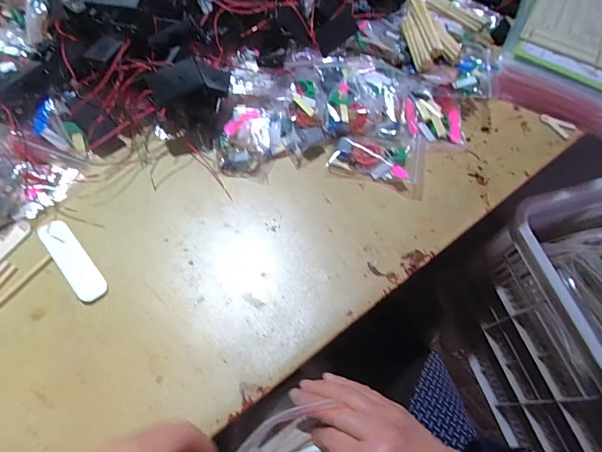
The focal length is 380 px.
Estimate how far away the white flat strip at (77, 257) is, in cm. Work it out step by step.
Endpoints: (47, 223), (97, 300)
Physical span ≈ 9.4 cm
Span in the image = √((97 − 47)² + (300 − 223)²) = 92 px
Distance from the camera = focal length × physical span ÷ span in the image = 380 × 9.4 ÷ 92 = 38.8 cm
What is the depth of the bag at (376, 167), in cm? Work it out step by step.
Endpoints: (325, 163), (423, 171)
Physical span ≈ 12.0 cm
Span in the image = √((423 − 325)² + (171 − 163)²) = 98 px
Distance from the camera = focal length × physical span ÷ span in the image = 380 × 12.0 ÷ 98 = 46.5 cm
